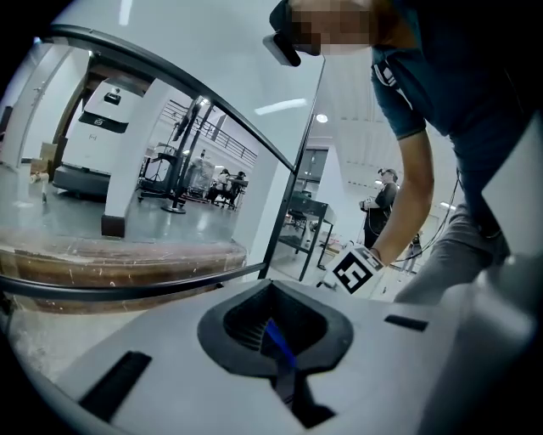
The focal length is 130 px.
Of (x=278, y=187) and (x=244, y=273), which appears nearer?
(x=244, y=273)

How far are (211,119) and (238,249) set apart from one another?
4606mm

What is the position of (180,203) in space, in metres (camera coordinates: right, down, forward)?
(-1.236, -0.194, 1.540)

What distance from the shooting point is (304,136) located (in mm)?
488

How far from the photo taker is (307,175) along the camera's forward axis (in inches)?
222.38

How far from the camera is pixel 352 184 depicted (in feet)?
14.995

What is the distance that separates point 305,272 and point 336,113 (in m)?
2.588

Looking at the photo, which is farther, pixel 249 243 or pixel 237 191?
pixel 237 191

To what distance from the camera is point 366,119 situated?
1698mm

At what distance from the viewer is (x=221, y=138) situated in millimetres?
3792

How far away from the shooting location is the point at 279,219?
546 millimetres

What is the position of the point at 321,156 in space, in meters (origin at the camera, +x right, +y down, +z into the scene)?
(2.304, -2.744, 5.245)

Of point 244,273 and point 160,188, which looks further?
point 160,188

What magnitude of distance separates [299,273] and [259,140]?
1.496 m

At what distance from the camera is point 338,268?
0.633 ft

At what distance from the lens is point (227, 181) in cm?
315.8

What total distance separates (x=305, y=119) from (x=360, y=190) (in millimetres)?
5207
